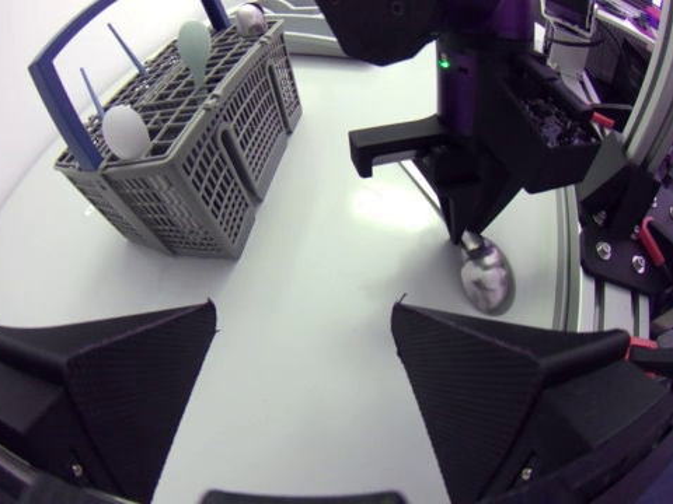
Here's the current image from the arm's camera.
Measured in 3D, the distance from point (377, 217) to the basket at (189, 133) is 16.1 cm.
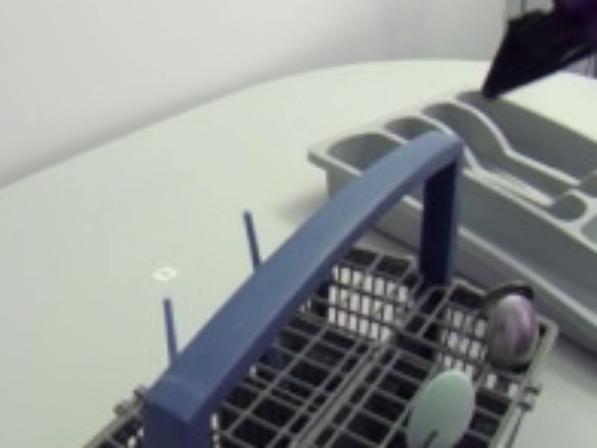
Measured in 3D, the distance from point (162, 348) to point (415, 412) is 29.1 cm.
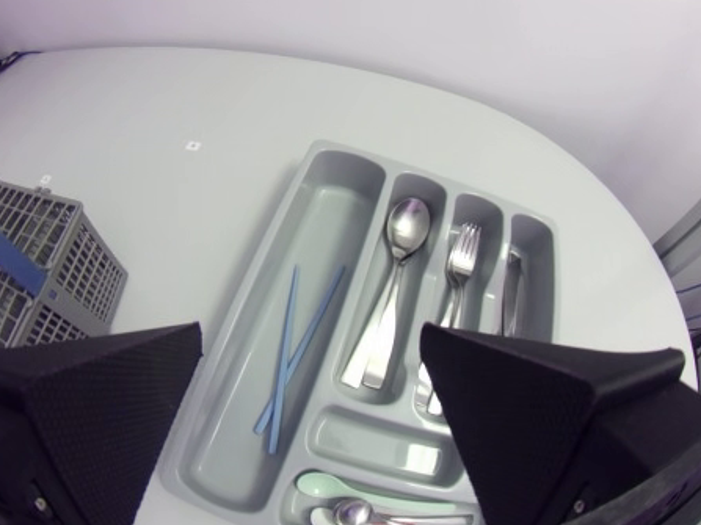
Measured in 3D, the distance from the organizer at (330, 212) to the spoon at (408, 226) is 8.7 cm.
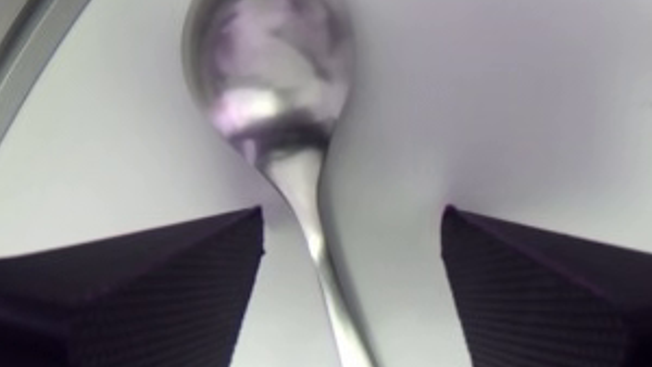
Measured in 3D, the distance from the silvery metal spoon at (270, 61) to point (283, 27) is 1.0 cm.
